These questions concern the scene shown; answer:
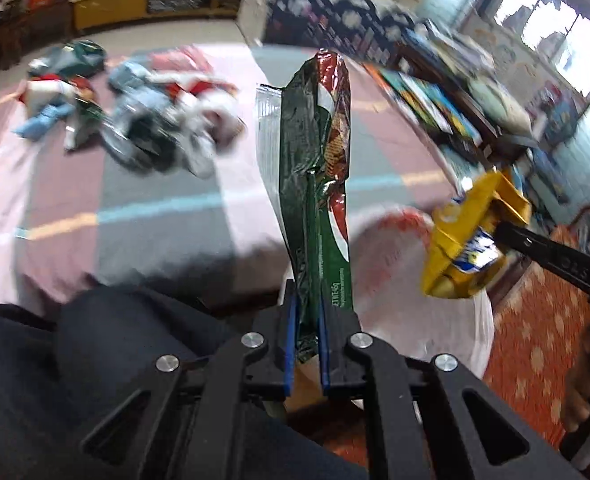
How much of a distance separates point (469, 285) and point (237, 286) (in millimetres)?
250

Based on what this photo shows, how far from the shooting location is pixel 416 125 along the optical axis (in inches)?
19.48

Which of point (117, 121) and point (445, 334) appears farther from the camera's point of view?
point (445, 334)

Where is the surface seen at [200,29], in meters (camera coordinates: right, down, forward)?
(-0.749, -1.585, 1.548)

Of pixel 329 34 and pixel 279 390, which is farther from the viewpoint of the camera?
pixel 329 34

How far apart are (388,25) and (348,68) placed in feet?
4.591

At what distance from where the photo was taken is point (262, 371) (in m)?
0.071

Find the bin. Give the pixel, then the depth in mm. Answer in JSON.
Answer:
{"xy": [405, 272], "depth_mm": 419}

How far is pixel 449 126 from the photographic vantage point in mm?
520

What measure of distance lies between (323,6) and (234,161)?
1557 millimetres

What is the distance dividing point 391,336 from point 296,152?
0.428 metres

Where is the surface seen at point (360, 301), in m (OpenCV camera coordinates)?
(0.115, 0.110, 0.467)

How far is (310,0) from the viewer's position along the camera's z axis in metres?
1.136

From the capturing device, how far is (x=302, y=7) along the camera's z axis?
46.20 inches

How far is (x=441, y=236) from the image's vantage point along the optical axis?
189mm

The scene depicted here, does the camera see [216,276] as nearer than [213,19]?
Yes

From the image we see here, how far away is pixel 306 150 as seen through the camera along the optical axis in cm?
12.1

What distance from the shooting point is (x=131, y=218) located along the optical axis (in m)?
0.261
